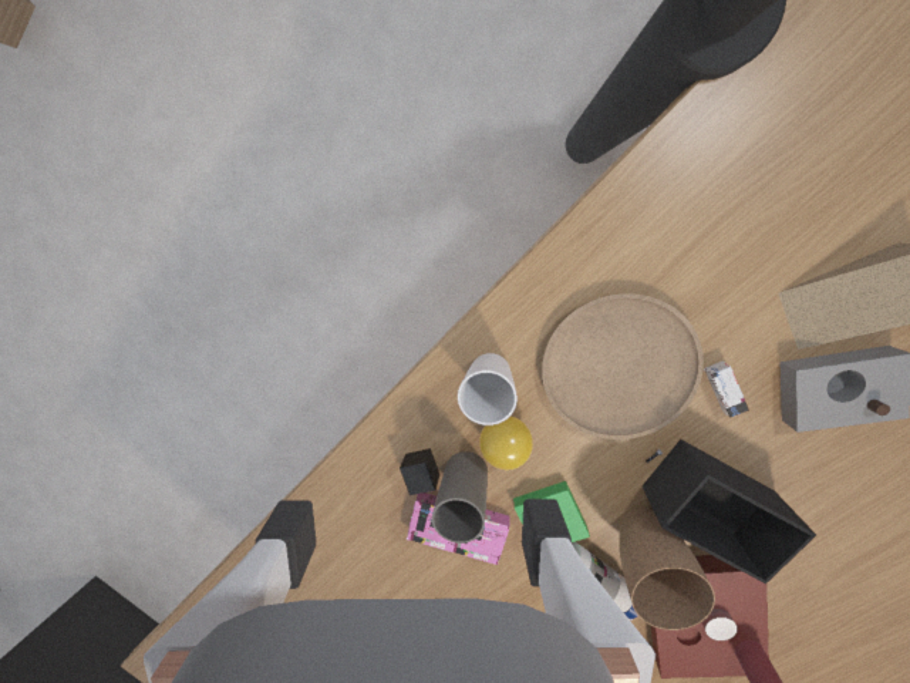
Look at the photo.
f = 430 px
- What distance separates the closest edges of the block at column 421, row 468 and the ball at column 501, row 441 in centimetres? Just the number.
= 6.4
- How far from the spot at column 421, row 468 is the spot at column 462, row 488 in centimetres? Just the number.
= 6.5
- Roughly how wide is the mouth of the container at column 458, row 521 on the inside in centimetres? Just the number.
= 4.9
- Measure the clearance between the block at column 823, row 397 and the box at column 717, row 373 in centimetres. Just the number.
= 3.8
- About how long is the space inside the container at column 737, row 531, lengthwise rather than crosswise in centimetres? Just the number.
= 11.3
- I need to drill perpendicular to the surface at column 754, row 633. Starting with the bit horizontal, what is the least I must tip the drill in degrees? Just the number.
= 88
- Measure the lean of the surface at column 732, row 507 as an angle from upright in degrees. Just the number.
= 90
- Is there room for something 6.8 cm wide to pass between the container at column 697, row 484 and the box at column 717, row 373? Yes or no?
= no
